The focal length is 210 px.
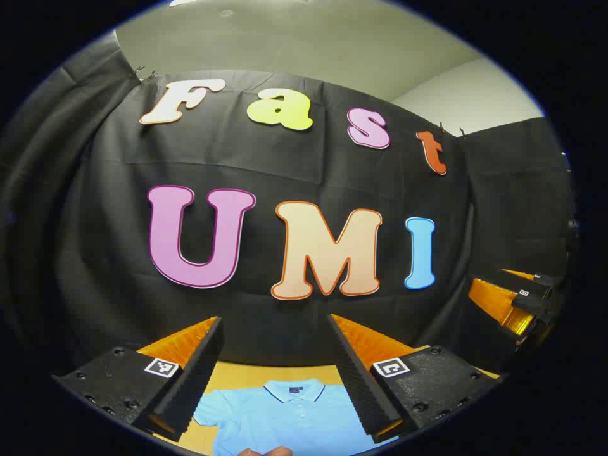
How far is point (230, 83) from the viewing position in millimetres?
639

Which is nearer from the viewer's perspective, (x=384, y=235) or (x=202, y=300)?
(x=202, y=300)

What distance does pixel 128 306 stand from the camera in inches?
15.58

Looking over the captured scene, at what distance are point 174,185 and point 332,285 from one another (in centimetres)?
54.5

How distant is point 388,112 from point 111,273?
1.33 m

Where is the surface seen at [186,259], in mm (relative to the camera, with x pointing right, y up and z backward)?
(-308, -97, -464)

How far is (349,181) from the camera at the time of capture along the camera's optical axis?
625mm

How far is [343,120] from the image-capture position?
2.332 ft

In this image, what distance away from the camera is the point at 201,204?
0.49 meters

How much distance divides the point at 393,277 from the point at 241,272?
0.45 metres

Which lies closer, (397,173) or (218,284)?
(218,284)

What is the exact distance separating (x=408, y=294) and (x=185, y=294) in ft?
2.22

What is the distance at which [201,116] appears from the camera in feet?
1.83

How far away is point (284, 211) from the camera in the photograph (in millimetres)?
544

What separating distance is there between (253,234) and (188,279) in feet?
0.74

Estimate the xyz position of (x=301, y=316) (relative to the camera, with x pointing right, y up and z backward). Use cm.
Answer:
(0.0, -27.6, -50.6)

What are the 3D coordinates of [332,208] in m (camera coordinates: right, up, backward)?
(0.084, 0.066, -0.589)

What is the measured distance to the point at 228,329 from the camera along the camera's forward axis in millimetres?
471

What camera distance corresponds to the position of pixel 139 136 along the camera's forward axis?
46.5 centimetres

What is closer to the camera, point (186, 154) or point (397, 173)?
point (186, 154)

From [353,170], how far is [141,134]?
2.509 feet
